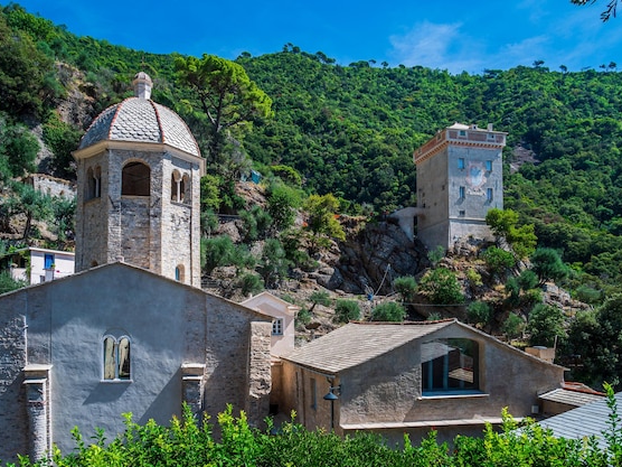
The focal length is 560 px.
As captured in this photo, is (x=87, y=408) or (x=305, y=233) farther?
(x=305, y=233)

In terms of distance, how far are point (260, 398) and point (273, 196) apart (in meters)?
39.3

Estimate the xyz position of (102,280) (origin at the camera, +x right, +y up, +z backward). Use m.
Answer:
(-5.94, -1.34, -15.85)

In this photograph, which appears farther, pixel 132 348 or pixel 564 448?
pixel 132 348

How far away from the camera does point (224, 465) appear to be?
8.20m

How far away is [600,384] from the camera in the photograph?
35.5 metres

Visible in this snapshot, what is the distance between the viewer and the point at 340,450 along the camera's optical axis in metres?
9.10

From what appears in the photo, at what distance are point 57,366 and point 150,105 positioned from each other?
9107 millimetres

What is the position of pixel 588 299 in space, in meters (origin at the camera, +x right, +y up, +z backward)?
(26.02, -6.18, -52.46)

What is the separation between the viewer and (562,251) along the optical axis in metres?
68.1

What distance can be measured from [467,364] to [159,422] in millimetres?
8895

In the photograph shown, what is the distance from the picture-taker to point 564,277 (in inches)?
2194

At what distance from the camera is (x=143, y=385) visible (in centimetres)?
1568

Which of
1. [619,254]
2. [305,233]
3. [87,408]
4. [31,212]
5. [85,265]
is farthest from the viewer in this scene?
[619,254]

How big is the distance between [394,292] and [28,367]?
40047 millimetres

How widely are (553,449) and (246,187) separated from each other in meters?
50.0

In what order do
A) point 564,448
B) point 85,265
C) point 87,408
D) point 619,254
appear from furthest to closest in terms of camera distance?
point 619,254 → point 85,265 → point 87,408 → point 564,448

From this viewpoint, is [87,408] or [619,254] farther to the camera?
[619,254]

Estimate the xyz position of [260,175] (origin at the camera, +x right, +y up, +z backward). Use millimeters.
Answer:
(-5837, 6667, -63924)

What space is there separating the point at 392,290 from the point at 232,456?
151 feet

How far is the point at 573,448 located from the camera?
8.12m

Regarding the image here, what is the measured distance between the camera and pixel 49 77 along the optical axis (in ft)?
175

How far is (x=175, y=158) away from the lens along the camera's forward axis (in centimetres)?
1876
